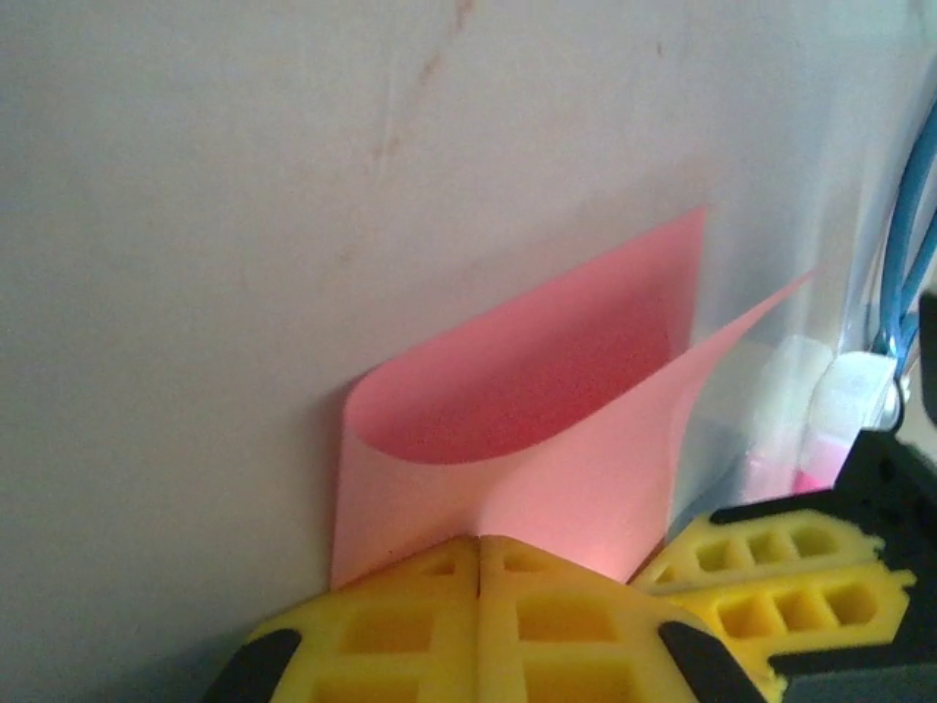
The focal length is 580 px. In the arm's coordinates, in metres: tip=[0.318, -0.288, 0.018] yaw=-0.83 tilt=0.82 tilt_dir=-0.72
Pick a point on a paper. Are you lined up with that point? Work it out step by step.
Paper: at (557, 381)
Where the gripper would land if it went straight down: (471, 560)
Offset right in the image ≈ 0.019 m
Offset up in the image ≈ 0.026 m
Image right, in the arm's axes = (cos(yaw), sin(yaw)) = (cos(-0.83), sin(-0.83)) = (0.675, -0.738)
Image up, in the arm's axes = (-sin(yaw), cos(yaw)) = (0.738, 0.675)
Move = offset right × image right + offset up × image up = 0.019 × (0.675, -0.738) + 0.026 × (0.738, 0.675) = (0.032, 0.004) m
Goal = tip + move = (0.318, -0.288) + (0.032, 0.004) = (0.350, -0.284) m
Length of the move = √(0.032² + 0.004²) = 0.032 m
Lined up (within 0.02 m)? 0.032 ≥ 0.02, so no
